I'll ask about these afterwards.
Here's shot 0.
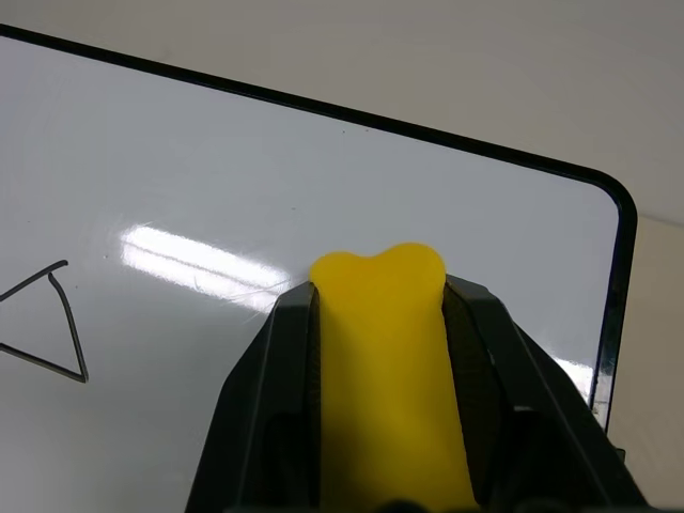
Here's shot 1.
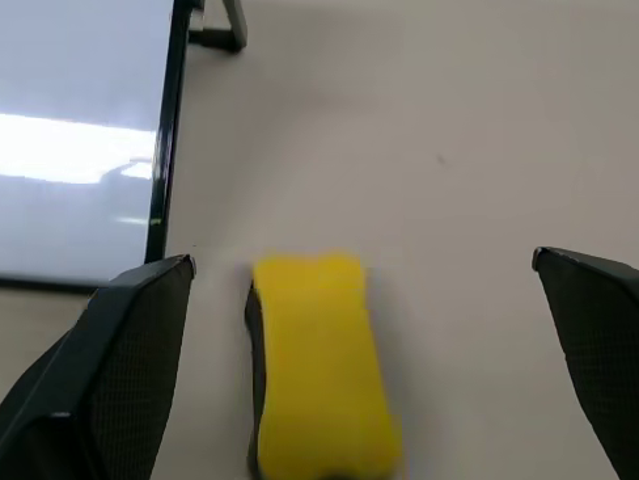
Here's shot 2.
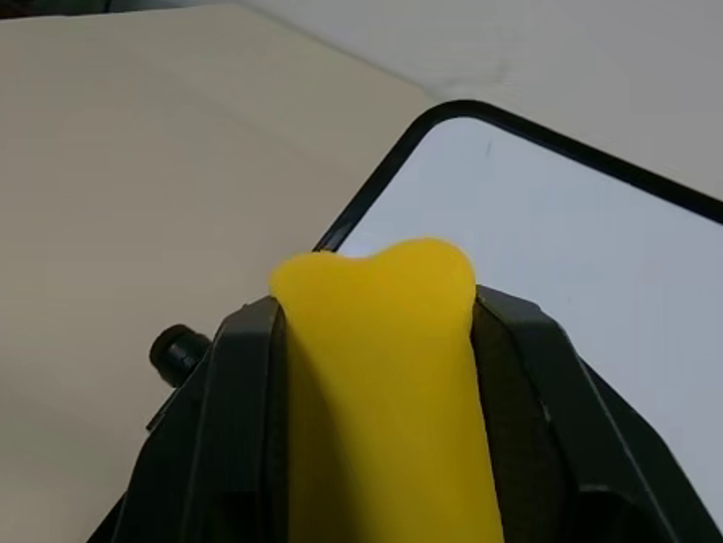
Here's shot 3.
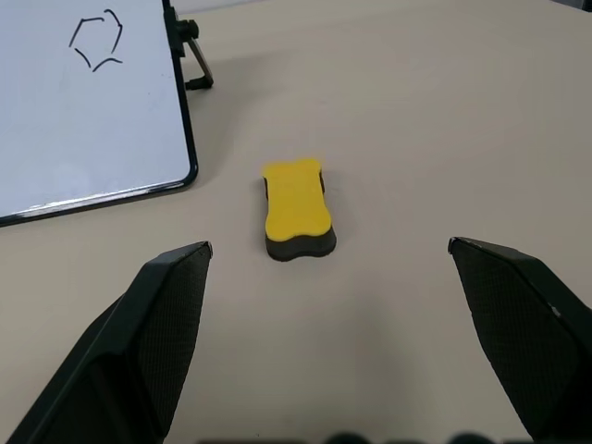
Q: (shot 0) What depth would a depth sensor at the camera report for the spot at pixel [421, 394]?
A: I'd estimate 8.5 cm.
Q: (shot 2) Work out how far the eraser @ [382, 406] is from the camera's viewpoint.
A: The camera is 9.0 cm from the eraser @ [382, 406].
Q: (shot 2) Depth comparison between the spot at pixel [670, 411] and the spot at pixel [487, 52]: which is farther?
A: The more distant is the spot at pixel [487, 52].
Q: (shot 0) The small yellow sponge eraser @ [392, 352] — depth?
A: About 8.8 cm from the camera.
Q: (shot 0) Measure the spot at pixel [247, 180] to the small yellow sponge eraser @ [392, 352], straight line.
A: Looks like 7.0 cm.
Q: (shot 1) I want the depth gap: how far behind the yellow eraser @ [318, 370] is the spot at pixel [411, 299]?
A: Depth difference is 2.8 cm.
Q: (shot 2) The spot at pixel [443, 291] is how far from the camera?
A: It's 9.7 cm away.
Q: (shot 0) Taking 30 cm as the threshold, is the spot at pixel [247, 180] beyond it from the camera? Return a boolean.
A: false
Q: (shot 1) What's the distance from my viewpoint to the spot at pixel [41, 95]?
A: The camera is 15.7 cm from the spot at pixel [41, 95].
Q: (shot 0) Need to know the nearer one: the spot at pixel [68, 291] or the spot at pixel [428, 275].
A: The spot at pixel [428, 275] is nearer.
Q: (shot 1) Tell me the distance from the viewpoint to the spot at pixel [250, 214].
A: Roughly 19.3 cm.
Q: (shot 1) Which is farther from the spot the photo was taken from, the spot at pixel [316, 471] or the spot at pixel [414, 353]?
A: The spot at pixel [414, 353], it's more distant.
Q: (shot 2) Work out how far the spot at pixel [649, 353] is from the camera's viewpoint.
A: It's roughly 12.2 cm from the lens.
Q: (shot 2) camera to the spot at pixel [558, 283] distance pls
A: Depth: 13.1 cm.
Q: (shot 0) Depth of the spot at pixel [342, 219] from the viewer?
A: I'd estimate 12.3 cm.
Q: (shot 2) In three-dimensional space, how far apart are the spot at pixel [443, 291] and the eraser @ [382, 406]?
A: 1.9 cm
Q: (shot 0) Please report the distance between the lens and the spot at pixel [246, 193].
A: 12.7 cm from the camera.
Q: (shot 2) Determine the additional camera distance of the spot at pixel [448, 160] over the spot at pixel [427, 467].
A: by 6.0 cm
